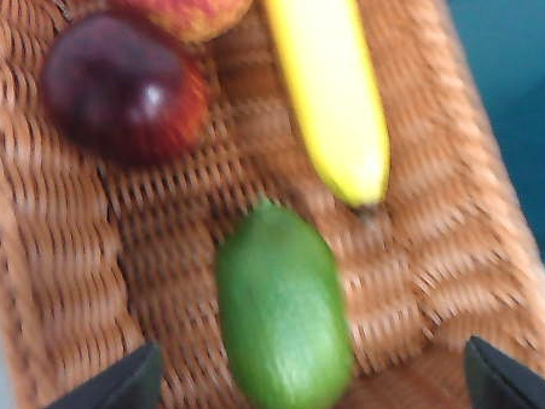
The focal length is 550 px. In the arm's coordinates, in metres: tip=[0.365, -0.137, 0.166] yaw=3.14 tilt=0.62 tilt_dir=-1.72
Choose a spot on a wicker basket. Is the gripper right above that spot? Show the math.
Wicker basket: at (440, 235)
Spot straight below the gripper: (296, 359)
Gap right in the image ≈ 0.067 m
Gap up in the image ≈ 0.054 m
Image right, in the arm's axes = (cos(yaw), sin(yaw)) = (cos(3.14), sin(3.14)) = (-1.000, 0.002)
Image up, in the arm's axes = (-sin(yaw), cos(yaw)) = (-0.002, -1.000)
Move = gap right × image right + gap up × image up = 0.067 × (-1.000, 0.002) + 0.054 × (-0.002, -1.000) = (-0.067, -0.054) m
Target = tip + move = (0.365, -0.137) + (-0.067, -0.054) = (0.298, -0.191) m
Distance to move = √((-0.067)² + (-0.054)²) = 0.086 m
Lined up (within 0.02 m)? 0.086 ≥ 0.02, so no
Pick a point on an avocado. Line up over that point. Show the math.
Avocado: at (283, 316)
Spot straight below the gripper: (296, 359)
Gap right in the image ≈ -0.005 m
Gap up in the image ≈ 0.015 m
Image right, in the arm's axes = (cos(yaw), sin(yaw)) = (cos(3.14), sin(3.14)) = (-1.000, 0.002)
Image up, in the arm's axes = (-sin(yaw), cos(yaw)) = (-0.002, -1.000)
Move = gap right × image right + gap up × image up = -0.005 × (-1.000, 0.002) + 0.015 × (-0.002, -1.000) = (0.005, -0.015) m
Target = tip + move = (0.365, -0.137) + (0.005, -0.015) = (0.370, -0.152) m
Distance to move = √(0.005² + (-0.015)²) = 0.016 m
Lined up before moving (within 0.02 m)? 0.016 < 0.02, so yes
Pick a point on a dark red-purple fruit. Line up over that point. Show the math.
Dark red-purple fruit: at (128, 85)
Spot straight below the gripper: (296, 359)
Gap right in the image ≈ -0.063 m
Gap up in the image ≈ 0.100 m
Image right, in the arm's axes = (cos(yaw), sin(yaw)) = (cos(3.14), sin(3.14)) = (-1.000, 0.002)
Image up, in the arm's axes = (-sin(yaw), cos(yaw)) = (-0.002, -1.000)
Move = gap right × image right + gap up × image up = -0.063 × (-1.000, 0.002) + 0.100 × (-0.002, -1.000) = (0.063, -0.100) m
Target = tip + move = (0.365, -0.137) + (0.063, -0.100) = (0.428, -0.237) m
Distance to move = √(0.063² + (-0.100)²) = 0.118 m
Lined up before moving (within 0.02 m)? 0.118 ≥ 0.02, so no
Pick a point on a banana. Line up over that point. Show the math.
Banana: at (320, 59)
Spot straight below the gripper: (296, 359)
Gap right in the image ≈ 0.011 m
Gap up in the image ≈ 0.126 m
Image right, in the arm's axes = (cos(yaw), sin(yaw)) = (cos(3.14), sin(3.14)) = (-1.000, 0.002)
Image up, in the arm's axes = (-sin(yaw), cos(yaw)) = (-0.002, -1.000)
Move = gap right × image right + gap up × image up = 0.011 × (-1.000, 0.002) + 0.126 × (-0.002, -1.000) = (-0.011, -0.126) m
Target = tip + move = (0.365, -0.137) + (-0.011, -0.126) = (0.354, -0.263) m
Distance to move = √((-0.011)² + (-0.126)²) = 0.126 m
Lined up before moving (within 0.02 m)? 0.126 ≥ 0.02, so no
